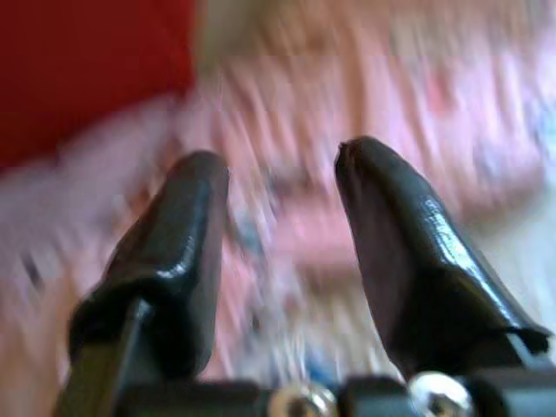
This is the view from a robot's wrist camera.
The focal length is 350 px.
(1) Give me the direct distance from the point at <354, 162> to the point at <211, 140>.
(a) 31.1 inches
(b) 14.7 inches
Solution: (b) 14.7 inches
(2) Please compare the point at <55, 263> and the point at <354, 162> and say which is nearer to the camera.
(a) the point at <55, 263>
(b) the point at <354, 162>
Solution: (b) the point at <354, 162>
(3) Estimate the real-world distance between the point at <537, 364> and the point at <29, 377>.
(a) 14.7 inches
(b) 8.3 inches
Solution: (a) 14.7 inches
